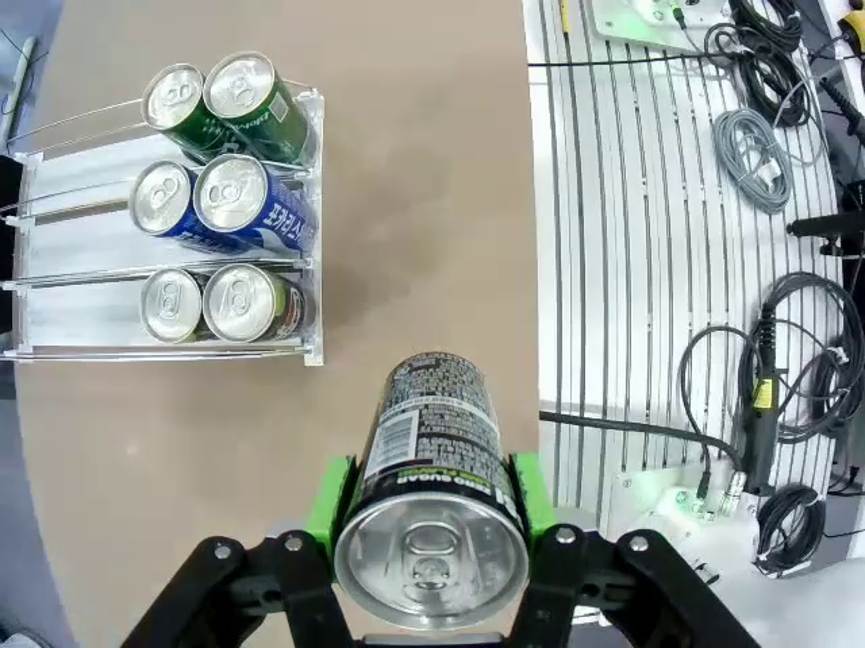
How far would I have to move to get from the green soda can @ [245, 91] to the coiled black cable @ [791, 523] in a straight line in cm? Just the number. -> 86.1
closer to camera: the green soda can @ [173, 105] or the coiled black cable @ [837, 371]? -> green soda can
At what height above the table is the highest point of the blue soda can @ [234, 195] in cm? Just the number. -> 14.1
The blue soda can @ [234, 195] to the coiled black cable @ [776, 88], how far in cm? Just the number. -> 73.5
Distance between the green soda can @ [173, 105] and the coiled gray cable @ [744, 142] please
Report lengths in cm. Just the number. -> 68.0
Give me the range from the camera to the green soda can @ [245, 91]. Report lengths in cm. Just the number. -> 27.8
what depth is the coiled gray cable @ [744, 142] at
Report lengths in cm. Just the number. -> 54.8
